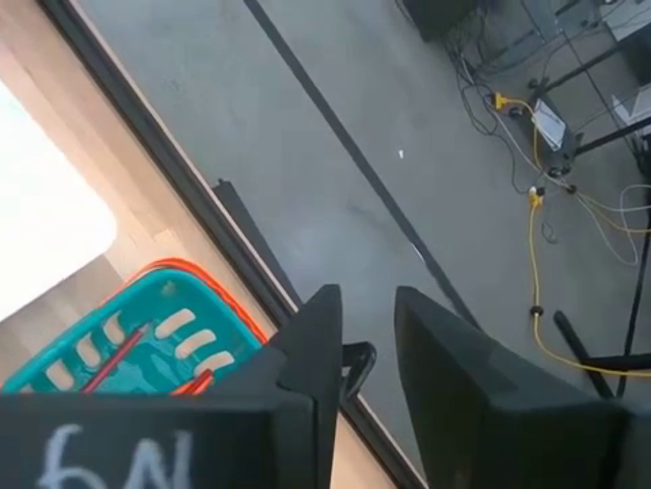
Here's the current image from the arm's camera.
Prompt: Compute the depth difference, the spot at (524, 170) minus the spot at (392, 83). Answer in feet.
Response: Around 2.0 feet deeper.

Prompt: Compute the depth difference, the spot at (471, 105) minus the spot at (387, 50). Answer in feet.
Response: Around 1.2 feet deeper.

Prompt: Compute the depth difference, the spot at (629, 237) minus the spot at (140, 120). Answer in feet.
Response: Around 10.6 feet deeper.

Prompt: how far apart the spot at (524, 170) and the spot at (219, 189)
Answer in feet.
Response: They're about 8.3 feet apart.

